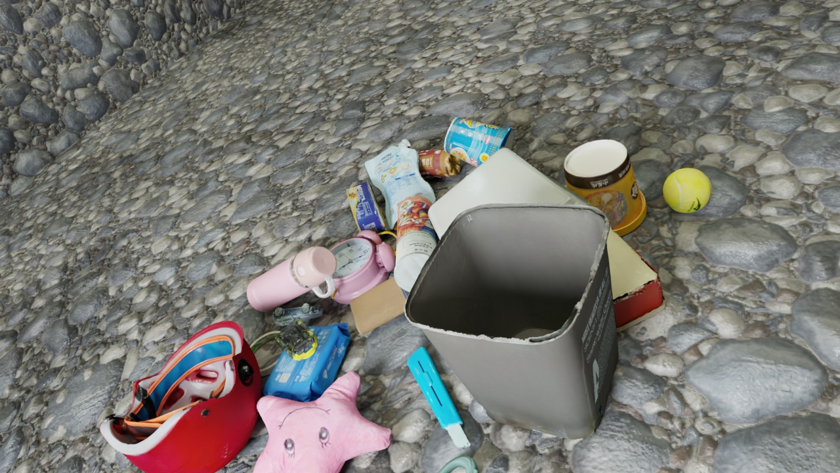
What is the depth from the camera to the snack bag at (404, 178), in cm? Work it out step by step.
Edges: (365, 161), (393, 228)
Actual size across the line of sight ≈ 14.0 cm
Size in pixels = √((393 − 365)² + (228 − 161)²) = 73 px
Focal length ≈ 600 px
Depth = focal length × actual size / size in pixels = 600 × 14.0 / 73 = 115.1 cm
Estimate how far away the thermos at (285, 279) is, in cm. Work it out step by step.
Edges: (246, 289), (336, 268)
Actual size across the line of sight ≈ 15.8 cm
Size in pixels = √((336 − 246)² + (289 − 268)²) = 92 px
Depth = focal length × actual size / size in pixels = 600 × 15.8 / 92 = 103.0 cm
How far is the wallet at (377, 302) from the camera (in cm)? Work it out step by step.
Edges: (354, 321), (403, 292)
Actual size across the line of sight ≈ 9.2 cm
Size in pixels = √((403 − 354)² + (321 − 292)²) = 57 px
Depth = focal length × actual size / size in pixels = 600 × 9.2 / 57 = 96.8 cm
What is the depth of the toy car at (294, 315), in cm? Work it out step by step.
Edges: (272, 318), (323, 311)
Actual size across the line of sight ≈ 8.7 cm
Size in pixels = √((323 − 272)² + (318 − 311)²) = 51 px
Depth = focal length × actual size / size in pixels = 600 × 8.7 / 51 = 102.4 cm
